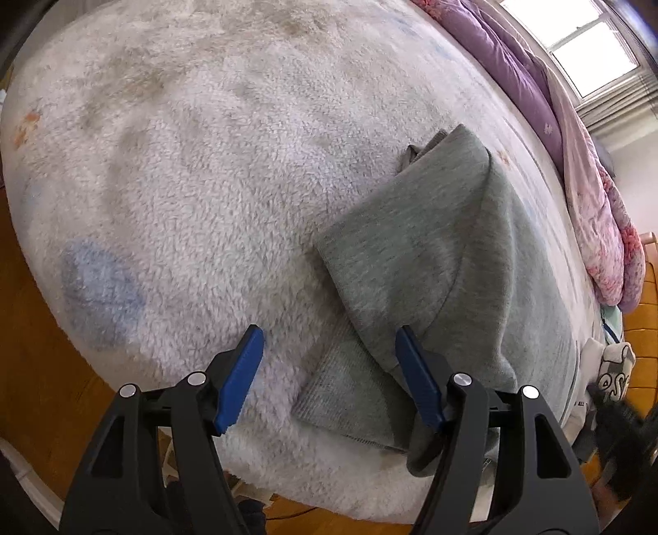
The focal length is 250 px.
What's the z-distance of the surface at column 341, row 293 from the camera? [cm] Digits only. 13.1
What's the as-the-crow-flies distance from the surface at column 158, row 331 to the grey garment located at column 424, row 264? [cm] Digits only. 14.4
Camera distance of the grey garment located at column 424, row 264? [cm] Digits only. 13.1
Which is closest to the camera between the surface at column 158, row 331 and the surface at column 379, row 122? surface at column 158, row 331
